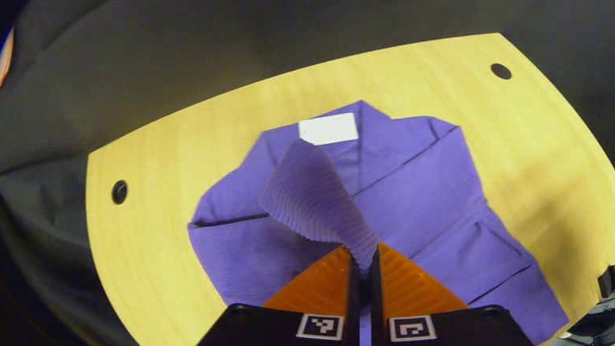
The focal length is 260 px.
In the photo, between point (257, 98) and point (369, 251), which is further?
point (257, 98)

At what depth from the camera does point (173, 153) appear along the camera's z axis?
1.495 ft

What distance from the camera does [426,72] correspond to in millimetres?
438

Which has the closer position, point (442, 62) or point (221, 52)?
point (221, 52)

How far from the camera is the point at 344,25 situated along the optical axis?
37.0cm

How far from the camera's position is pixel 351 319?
0.245ft

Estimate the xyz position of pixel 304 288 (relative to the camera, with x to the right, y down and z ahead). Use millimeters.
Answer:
(-4, 56, 99)

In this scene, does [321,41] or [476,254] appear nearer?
[476,254]

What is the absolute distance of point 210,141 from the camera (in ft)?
1.481

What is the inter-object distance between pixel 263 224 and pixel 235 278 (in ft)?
0.331

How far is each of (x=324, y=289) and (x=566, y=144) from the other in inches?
22.49

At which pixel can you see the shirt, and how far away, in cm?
(414,203), 33.9 cm

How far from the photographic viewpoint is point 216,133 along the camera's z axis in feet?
1.496

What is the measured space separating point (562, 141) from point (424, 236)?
39.3 cm

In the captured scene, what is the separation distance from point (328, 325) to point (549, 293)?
17.37 inches

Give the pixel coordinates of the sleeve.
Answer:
(315,195)

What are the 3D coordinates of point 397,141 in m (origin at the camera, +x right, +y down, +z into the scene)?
(0.143, -0.055, 0.385)

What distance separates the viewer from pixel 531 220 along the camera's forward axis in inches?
11.38

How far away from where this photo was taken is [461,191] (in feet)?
1.077
